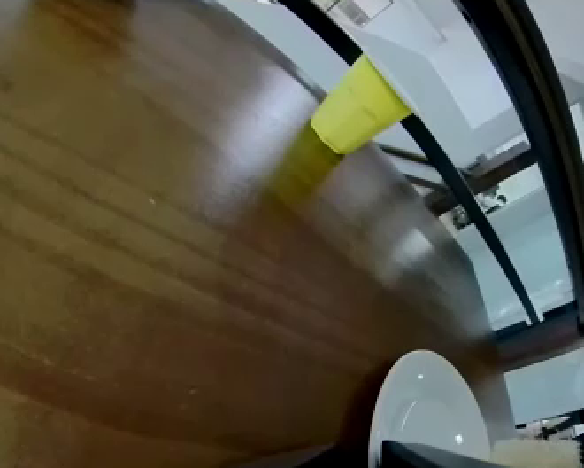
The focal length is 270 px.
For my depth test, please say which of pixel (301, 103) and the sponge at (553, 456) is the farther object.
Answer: pixel (301, 103)
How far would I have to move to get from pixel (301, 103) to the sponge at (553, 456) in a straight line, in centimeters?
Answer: roughly 34.5 centimeters
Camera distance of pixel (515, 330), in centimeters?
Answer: roughly 76.3 centimeters
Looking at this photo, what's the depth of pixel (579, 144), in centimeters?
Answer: roughly 32.2 centimeters
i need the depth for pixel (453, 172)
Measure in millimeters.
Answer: roughly 458 millimeters
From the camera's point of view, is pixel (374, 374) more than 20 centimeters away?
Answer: no
